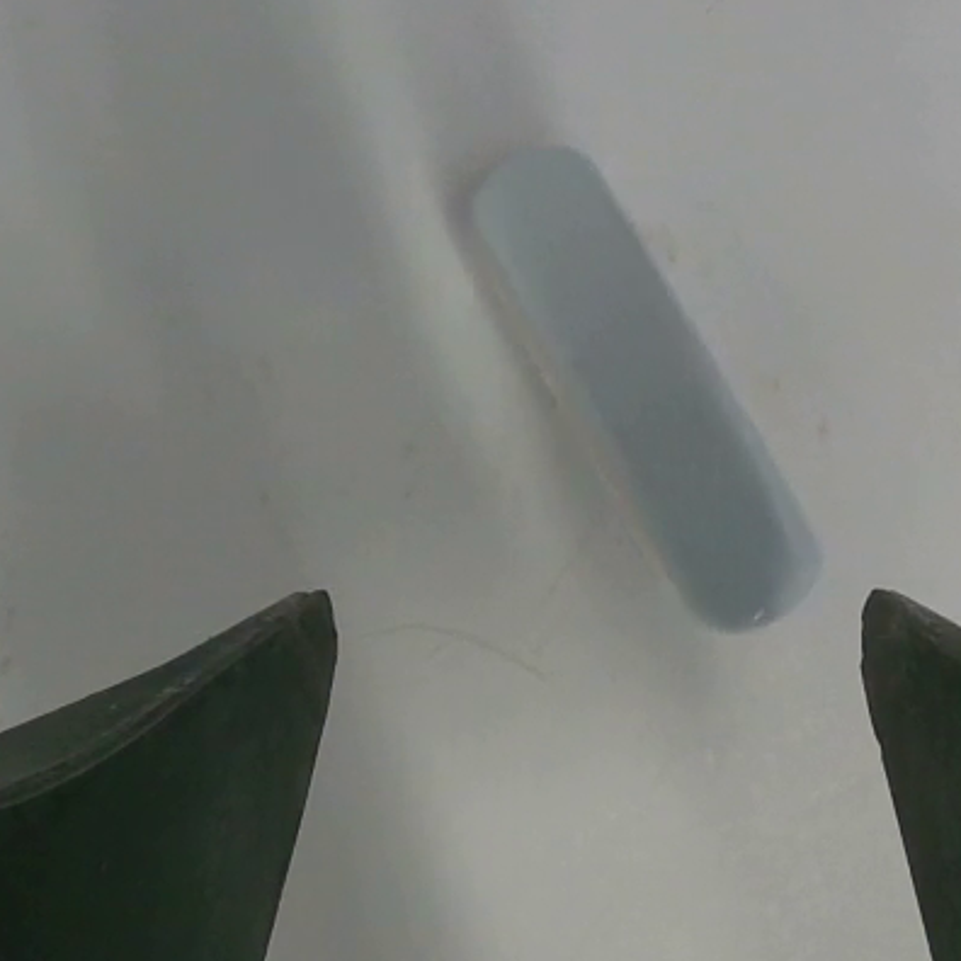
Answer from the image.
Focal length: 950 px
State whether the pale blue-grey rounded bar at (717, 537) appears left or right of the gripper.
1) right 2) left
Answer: 1) right
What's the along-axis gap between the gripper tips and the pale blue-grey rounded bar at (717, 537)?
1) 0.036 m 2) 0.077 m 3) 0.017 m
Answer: 1) 0.036 m
